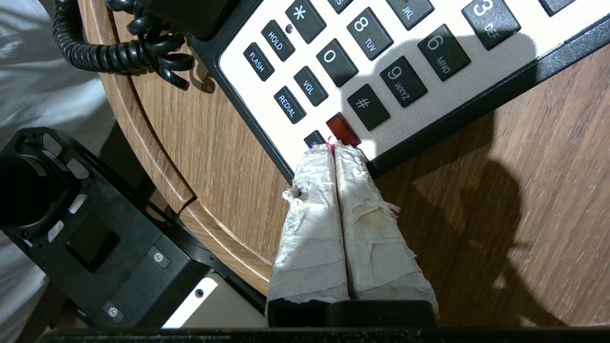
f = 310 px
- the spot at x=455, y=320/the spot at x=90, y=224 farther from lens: the spot at x=90, y=224
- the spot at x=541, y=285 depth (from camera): 0.147 m
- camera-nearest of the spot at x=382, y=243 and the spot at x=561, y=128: the spot at x=382, y=243
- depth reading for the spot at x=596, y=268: 0.137 m
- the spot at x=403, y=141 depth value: 0.114 m
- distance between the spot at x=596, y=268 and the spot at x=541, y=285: 0.023 m
